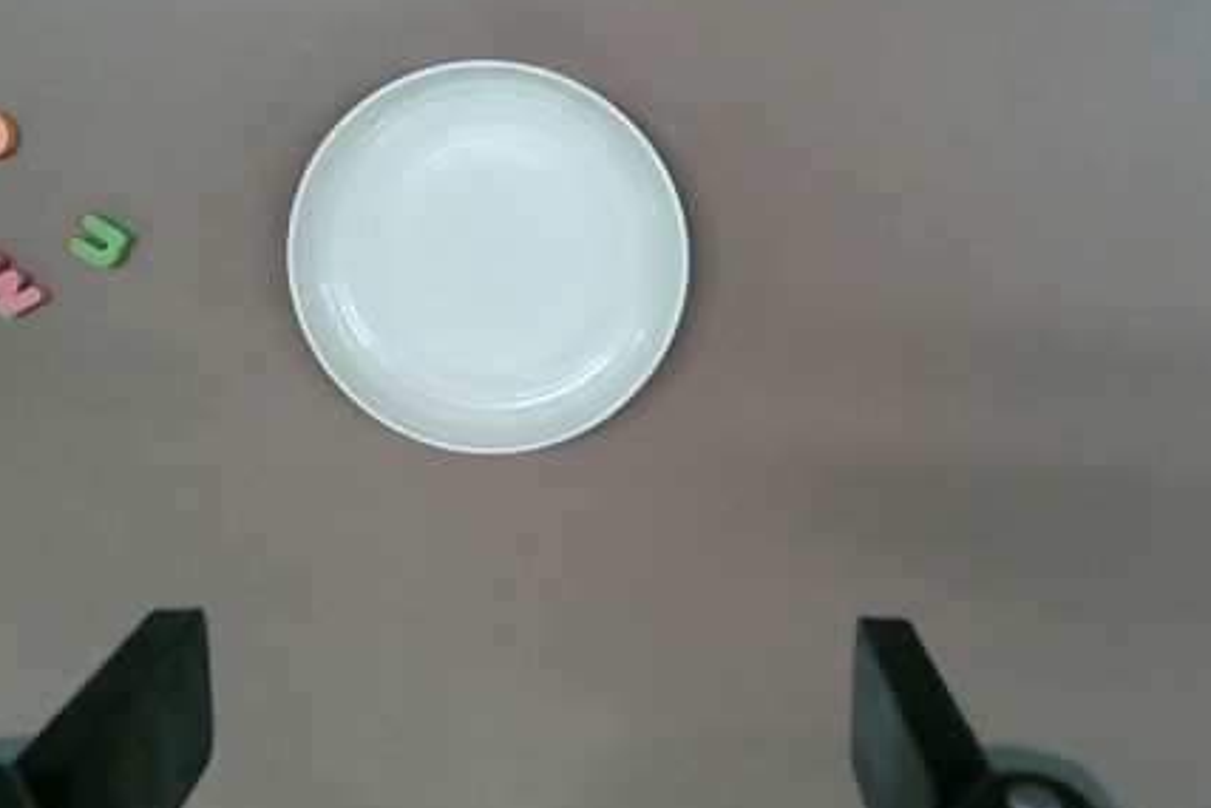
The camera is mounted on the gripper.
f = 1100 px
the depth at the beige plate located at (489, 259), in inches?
22.2 in
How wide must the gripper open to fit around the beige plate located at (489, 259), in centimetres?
20.0 cm
